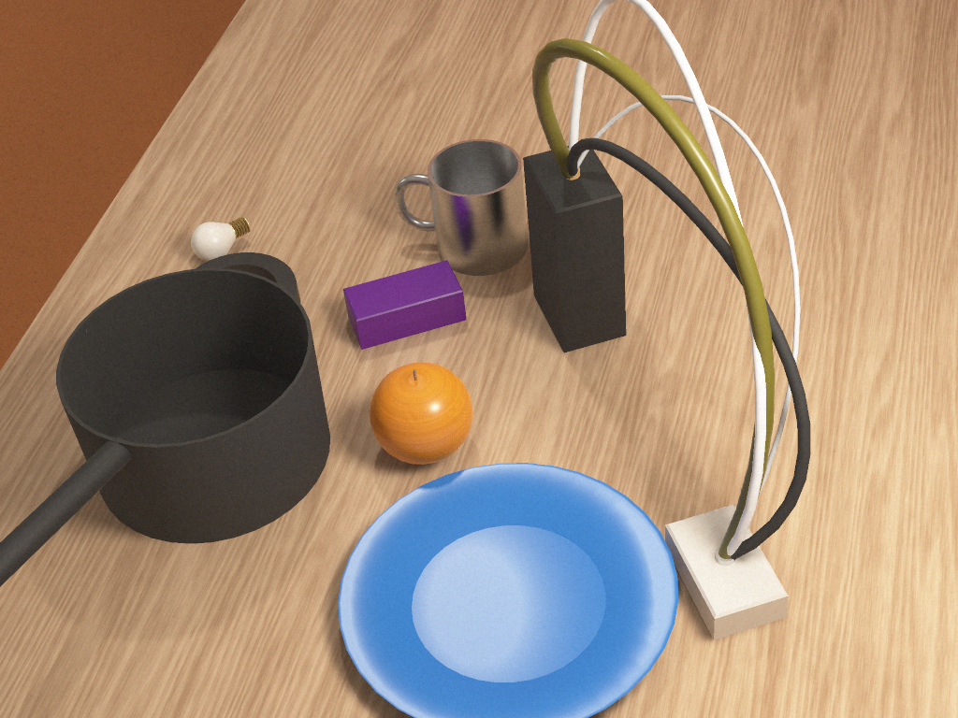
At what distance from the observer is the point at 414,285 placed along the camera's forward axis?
137.1 cm

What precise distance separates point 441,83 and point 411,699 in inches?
30.52

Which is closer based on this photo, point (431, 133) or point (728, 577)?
point (728, 577)

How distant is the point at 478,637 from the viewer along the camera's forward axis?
113.6 cm

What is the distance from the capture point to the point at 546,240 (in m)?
1.291

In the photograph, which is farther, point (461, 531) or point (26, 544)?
point (461, 531)

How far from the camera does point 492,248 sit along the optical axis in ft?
4.617

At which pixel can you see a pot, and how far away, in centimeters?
(183, 390), 134.7 centimeters

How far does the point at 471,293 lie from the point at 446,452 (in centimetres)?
22.1

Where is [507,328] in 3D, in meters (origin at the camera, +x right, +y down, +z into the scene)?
(0.025, -0.027, 1.375)

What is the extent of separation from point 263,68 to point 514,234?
446mm

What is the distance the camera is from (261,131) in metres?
1.621

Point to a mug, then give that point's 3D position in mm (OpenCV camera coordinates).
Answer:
(473, 220), at (-5, -123, 1383)

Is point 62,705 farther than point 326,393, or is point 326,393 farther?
point 326,393

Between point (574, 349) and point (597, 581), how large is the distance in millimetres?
251

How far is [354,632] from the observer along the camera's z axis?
3.718 feet

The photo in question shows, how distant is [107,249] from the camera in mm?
1502

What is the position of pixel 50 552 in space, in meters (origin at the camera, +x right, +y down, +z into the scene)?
(-0.338, 0.152, 1.234)

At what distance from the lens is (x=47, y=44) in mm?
3230
